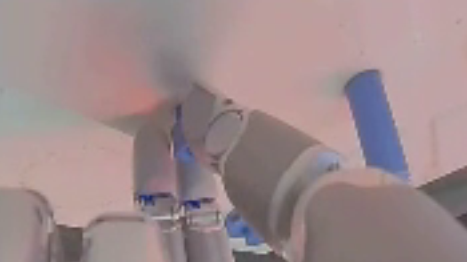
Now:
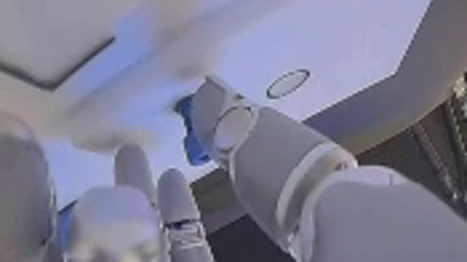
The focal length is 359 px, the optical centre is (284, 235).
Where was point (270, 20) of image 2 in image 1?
out of view
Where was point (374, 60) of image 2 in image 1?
out of view
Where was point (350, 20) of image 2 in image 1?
out of view
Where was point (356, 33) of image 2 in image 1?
out of view
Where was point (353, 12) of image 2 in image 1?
out of view
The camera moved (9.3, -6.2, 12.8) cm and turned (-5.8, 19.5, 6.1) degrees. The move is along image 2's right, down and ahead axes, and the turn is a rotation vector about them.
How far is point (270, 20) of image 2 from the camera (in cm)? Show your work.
Match in image 1: out of view, so can't triangulate
Depth ≈ 11.9 cm
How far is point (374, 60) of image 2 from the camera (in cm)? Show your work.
Match in image 1: out of view, so can't triangulate
Depth ≈ 21.8 cm
